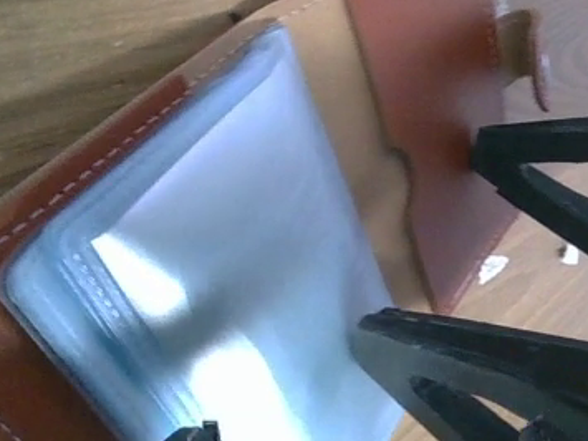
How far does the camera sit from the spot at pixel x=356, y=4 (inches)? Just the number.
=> 5.5
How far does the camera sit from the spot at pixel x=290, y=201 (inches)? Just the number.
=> 4.9
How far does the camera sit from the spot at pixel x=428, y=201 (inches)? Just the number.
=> 6.8
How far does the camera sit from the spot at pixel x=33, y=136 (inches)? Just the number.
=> 4.0
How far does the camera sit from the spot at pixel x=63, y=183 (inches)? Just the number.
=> 3.9
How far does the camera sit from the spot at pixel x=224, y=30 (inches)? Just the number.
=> 4.9
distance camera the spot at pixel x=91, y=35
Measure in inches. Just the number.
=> 4.2
